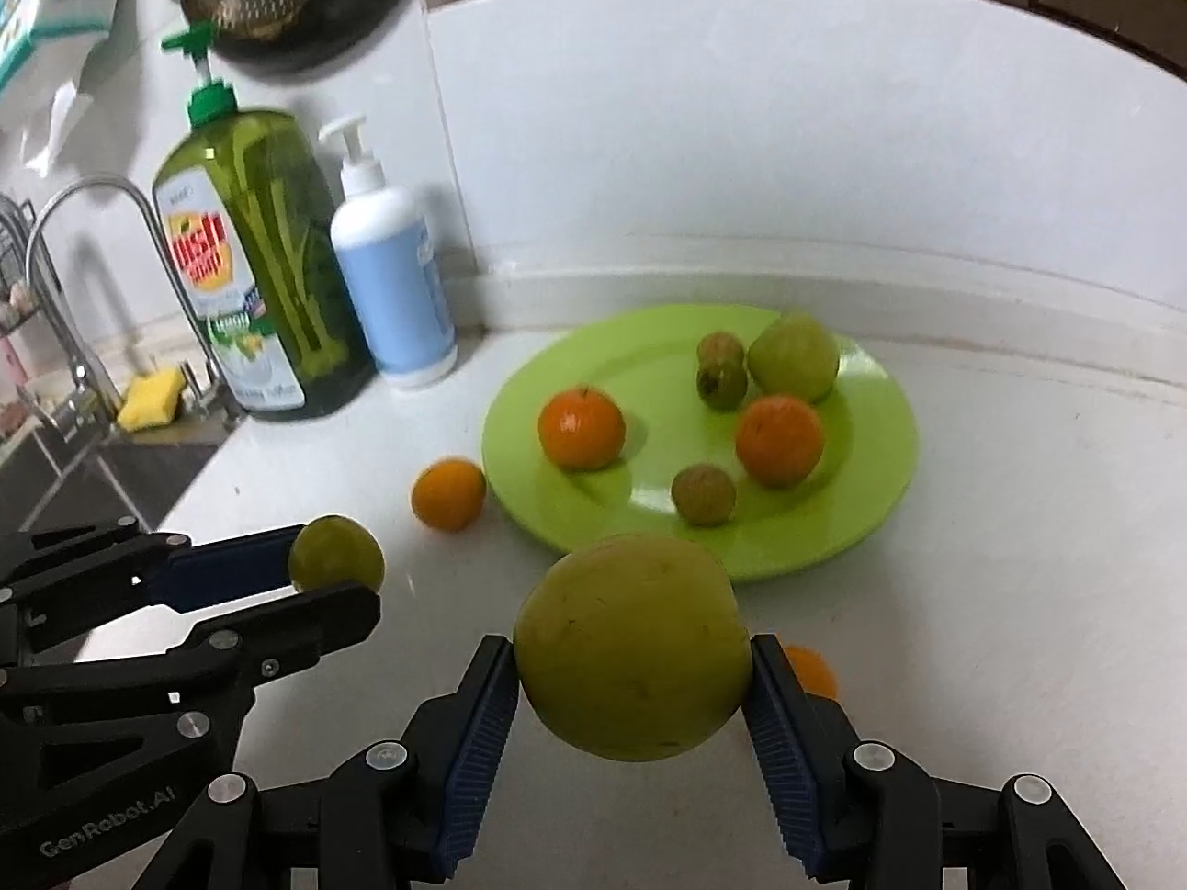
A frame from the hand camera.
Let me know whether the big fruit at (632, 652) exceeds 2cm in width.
yep
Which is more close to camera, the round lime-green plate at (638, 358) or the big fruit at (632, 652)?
the big fruit
